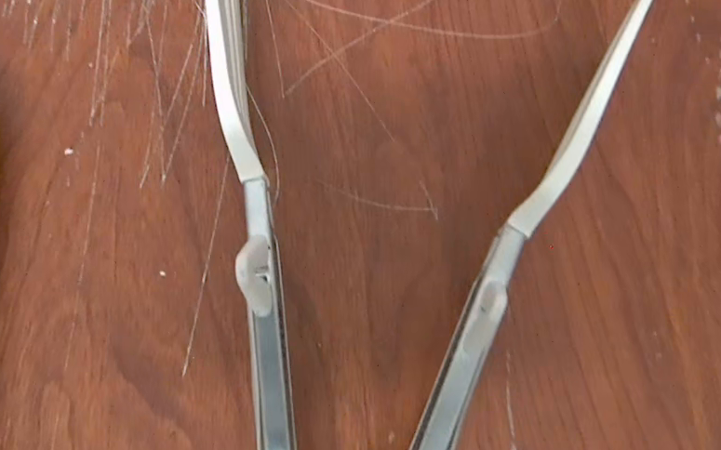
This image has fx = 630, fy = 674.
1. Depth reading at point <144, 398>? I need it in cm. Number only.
19.5
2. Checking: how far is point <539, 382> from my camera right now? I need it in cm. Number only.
20.9
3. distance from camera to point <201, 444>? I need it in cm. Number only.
19.4
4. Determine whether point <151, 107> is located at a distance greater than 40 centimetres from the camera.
No.
